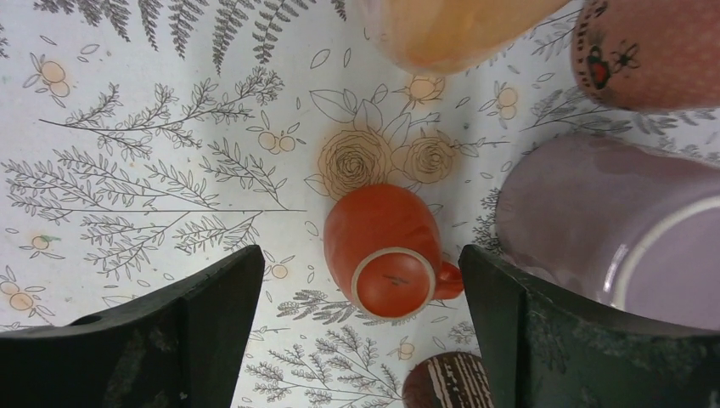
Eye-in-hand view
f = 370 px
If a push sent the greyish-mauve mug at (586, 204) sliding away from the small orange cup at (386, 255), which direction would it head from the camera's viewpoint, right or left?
right

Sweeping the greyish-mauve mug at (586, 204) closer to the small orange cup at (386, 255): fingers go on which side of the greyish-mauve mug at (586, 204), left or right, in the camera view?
right

